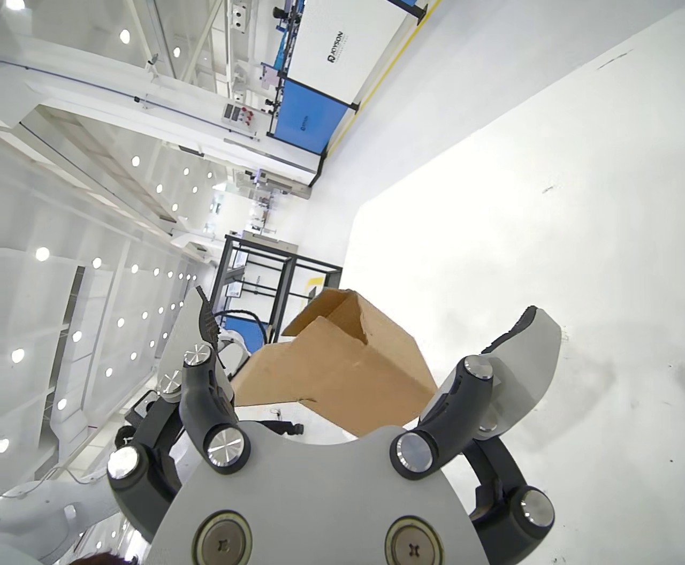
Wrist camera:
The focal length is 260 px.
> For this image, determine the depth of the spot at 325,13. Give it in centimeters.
231.5 cm
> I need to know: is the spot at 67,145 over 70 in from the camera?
yes
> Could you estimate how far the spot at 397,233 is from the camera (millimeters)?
565 mm
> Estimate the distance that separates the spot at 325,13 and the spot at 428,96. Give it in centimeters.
158.9 cm
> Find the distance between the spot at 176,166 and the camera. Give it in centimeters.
541.4 cm
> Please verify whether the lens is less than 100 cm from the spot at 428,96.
no
